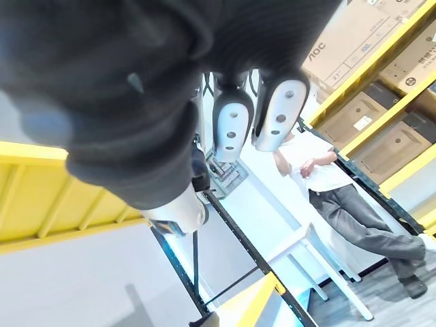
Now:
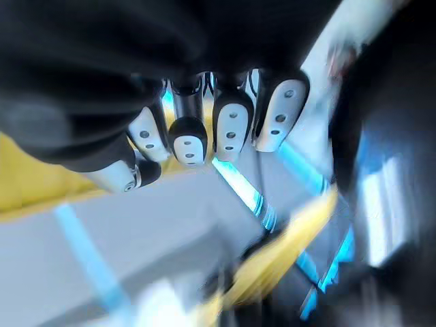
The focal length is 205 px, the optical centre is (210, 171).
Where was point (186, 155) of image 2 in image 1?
moved
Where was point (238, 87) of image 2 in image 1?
on the gripper
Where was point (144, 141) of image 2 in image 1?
moved
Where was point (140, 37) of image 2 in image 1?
on the gripper
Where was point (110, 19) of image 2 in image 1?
on the gripper
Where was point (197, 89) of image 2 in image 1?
on the gripper
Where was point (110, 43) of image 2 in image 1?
on the gripper
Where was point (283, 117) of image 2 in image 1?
on the gripper
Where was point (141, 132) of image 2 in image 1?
moved
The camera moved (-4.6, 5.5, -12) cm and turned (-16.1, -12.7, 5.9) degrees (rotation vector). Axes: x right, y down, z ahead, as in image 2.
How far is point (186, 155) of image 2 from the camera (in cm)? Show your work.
In image 1: it moved, so can't triangulate
Depth: about 10.7 cm
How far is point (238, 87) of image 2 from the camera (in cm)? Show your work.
In image 1: it moves with the camera, so can't triangulate
Depth: about 7.4 cm
